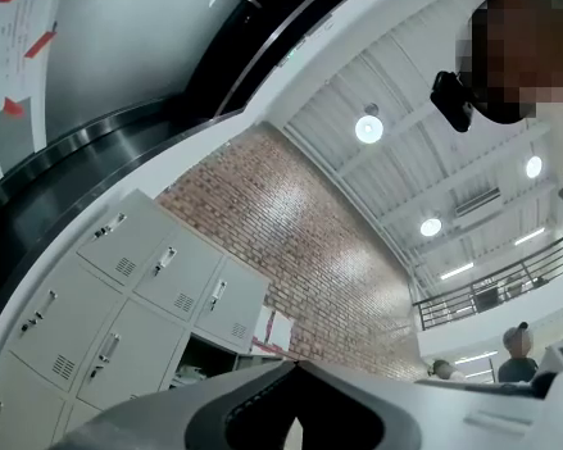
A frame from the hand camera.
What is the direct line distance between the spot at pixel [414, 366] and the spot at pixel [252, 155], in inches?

180.2 in

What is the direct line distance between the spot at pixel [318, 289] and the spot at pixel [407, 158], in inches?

141.9 in

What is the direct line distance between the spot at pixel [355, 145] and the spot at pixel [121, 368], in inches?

183.0 in

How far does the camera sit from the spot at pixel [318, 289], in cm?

197.1 cm

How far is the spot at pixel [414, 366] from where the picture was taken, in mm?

2595 mm

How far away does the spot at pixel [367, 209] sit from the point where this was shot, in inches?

174.2 in

